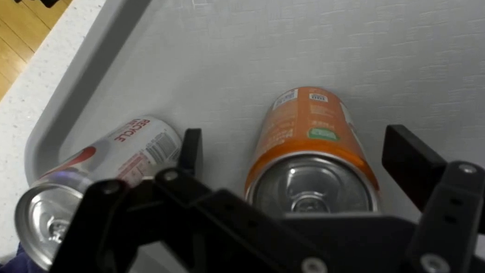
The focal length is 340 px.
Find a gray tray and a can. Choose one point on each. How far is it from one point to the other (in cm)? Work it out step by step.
Gray tray: at (377, 19), depth ≈ 20.8 cm
Can: at (132, 151), depth ≈ 20.2 cm
Difference across the image ≈ 16.9 cm
Depth difference = 20.8 - 20.2 = 0.6 cm
Distance = √(difference across the image² + depth difference²) = √(16.9² + 0.6²) = 16.9 cm
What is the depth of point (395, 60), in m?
0.21
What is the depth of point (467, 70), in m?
0.21
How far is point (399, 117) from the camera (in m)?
0.22
